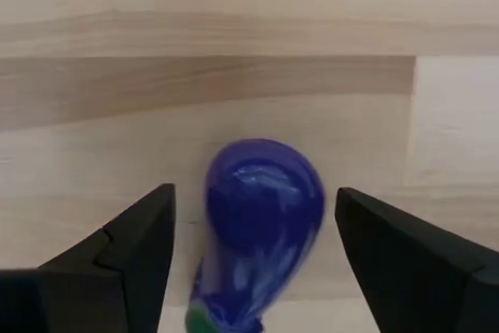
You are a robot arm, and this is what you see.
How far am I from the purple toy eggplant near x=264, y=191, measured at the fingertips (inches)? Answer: 0.5 in in a straight line.
